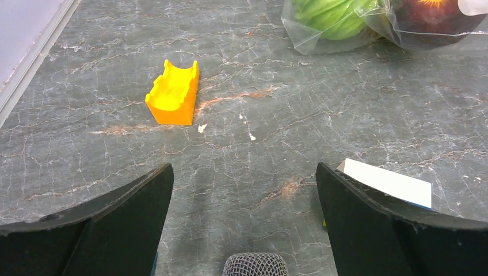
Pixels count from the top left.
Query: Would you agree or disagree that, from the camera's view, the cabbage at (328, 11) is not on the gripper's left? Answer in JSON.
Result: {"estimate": "agree"}
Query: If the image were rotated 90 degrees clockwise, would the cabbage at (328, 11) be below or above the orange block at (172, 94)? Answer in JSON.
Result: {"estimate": "below"}
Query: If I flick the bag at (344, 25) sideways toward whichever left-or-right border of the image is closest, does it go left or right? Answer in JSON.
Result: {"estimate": "right"}
